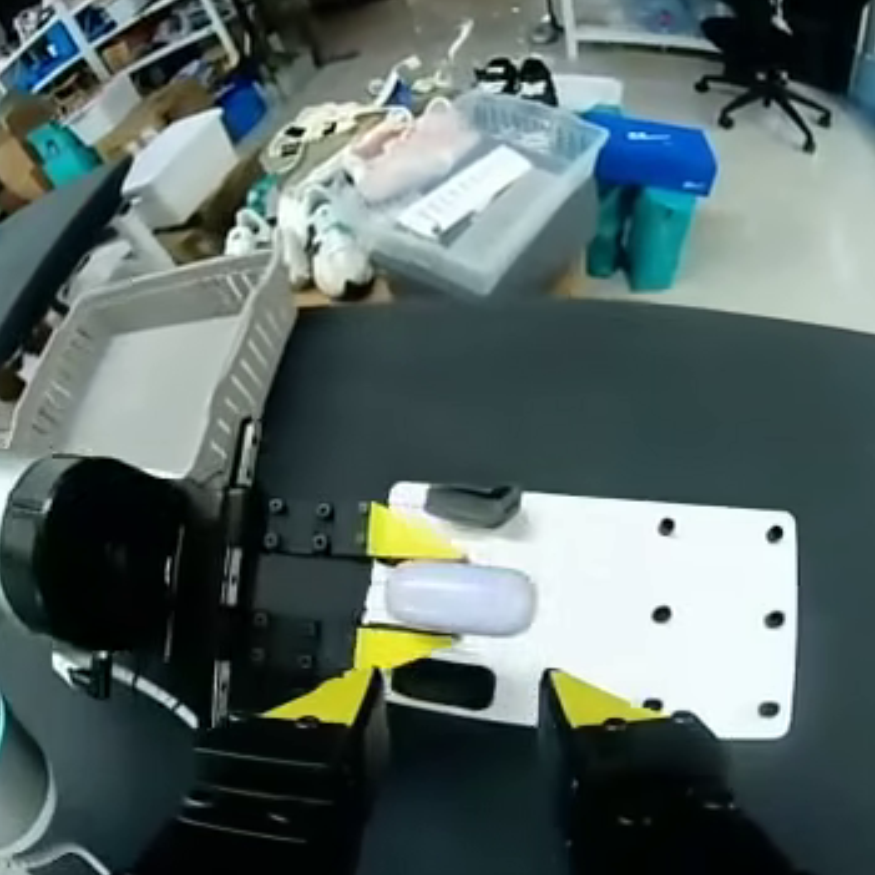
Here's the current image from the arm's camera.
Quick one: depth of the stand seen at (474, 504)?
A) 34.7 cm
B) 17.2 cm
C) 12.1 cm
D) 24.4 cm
A) 34.7 cm
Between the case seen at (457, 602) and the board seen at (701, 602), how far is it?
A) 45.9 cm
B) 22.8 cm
B) 22.8 cm
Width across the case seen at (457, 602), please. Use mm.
22 mm
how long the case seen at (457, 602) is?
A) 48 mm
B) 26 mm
A) 48 mm
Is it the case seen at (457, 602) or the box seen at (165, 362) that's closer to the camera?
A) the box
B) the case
B) the case
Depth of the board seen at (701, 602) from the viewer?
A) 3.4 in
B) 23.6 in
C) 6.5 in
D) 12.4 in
D) 12.4 in
